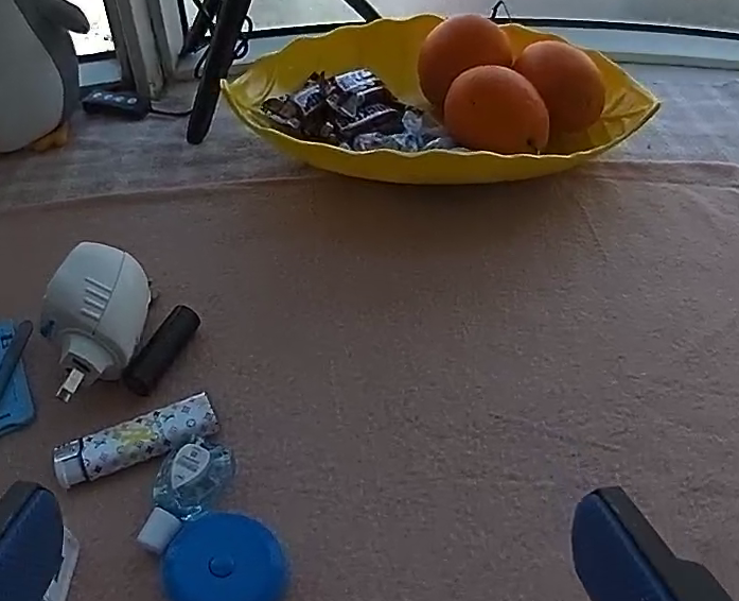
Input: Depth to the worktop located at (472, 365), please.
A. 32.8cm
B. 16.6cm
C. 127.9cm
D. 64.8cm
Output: A
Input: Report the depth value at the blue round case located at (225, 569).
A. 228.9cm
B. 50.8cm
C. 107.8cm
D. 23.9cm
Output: D
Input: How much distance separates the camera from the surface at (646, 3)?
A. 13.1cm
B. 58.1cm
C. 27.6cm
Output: B
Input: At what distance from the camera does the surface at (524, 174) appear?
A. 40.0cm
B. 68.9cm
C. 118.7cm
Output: A
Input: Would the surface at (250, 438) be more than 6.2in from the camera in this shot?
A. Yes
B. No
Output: A
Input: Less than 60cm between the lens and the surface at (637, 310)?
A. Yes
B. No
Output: A
